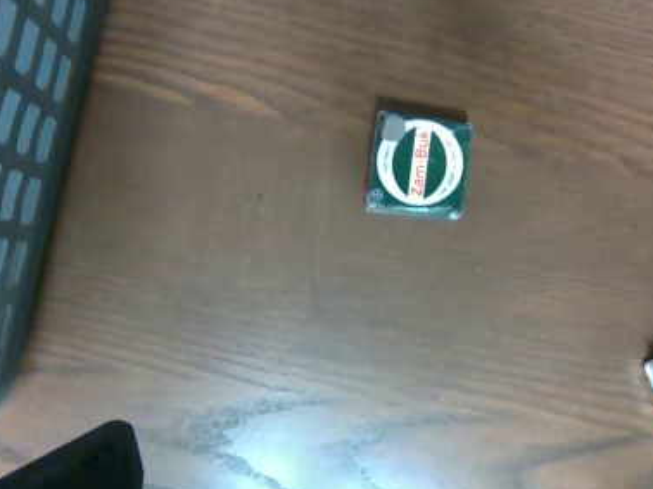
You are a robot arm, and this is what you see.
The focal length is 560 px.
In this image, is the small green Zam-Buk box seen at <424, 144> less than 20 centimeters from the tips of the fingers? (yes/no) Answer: no
